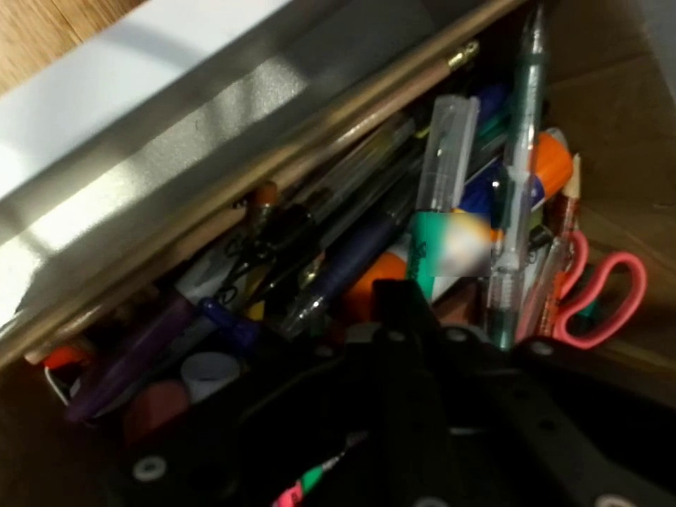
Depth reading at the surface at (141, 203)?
I'd estimate 0.219 m.
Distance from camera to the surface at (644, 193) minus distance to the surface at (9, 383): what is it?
Around 0.066 m deeper.
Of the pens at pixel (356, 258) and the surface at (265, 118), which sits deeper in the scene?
The surface at (265, 118).
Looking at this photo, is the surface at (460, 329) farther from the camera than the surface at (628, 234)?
no
